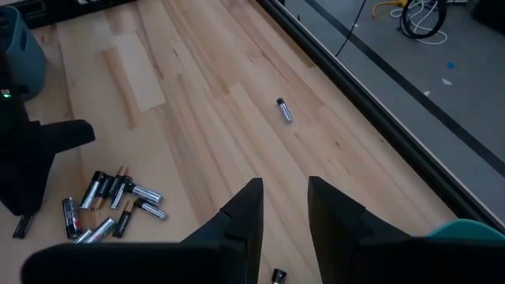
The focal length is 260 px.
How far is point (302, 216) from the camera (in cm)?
30.4
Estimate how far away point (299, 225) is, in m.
0.30
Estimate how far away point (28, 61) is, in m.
0.39
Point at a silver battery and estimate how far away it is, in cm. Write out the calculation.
Pixel: (147, 194)
Endpoints: (132, 188), (162, 201)
Span in pixels = √((162 - 132)² + (201 - 188)²) = 33 px
Physical span ≈ 4.1 cm
Depth = focal length × physical span / span in pixels = 260 × 4.1 / 33 = 32.3 cm
